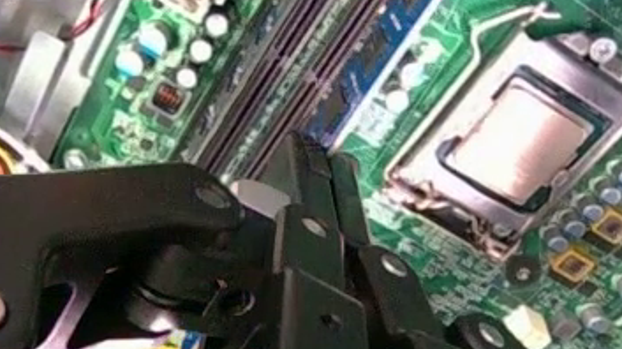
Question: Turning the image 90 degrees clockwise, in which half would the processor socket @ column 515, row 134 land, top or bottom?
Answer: bottom

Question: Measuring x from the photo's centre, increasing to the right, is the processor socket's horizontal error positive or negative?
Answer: positive

